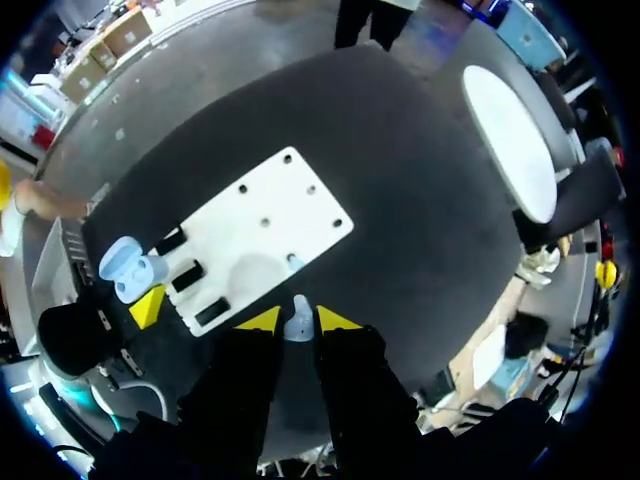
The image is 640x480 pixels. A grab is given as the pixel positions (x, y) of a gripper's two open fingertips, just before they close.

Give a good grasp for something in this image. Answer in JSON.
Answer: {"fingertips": [[186, 265], [201, 288]]}

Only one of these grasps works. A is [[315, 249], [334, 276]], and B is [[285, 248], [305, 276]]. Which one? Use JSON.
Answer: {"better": "B", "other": "misses"}

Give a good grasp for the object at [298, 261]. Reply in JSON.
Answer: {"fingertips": [[287, 271], [303, 252]]}

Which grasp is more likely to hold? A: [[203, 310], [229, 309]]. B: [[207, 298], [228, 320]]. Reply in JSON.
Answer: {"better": "B", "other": "too_narrow"}

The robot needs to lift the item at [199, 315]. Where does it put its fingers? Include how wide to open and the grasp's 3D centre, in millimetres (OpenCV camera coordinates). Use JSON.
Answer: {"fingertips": [[208, 298], [224, 321]], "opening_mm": 42, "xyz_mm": [-132, 111, 273]}

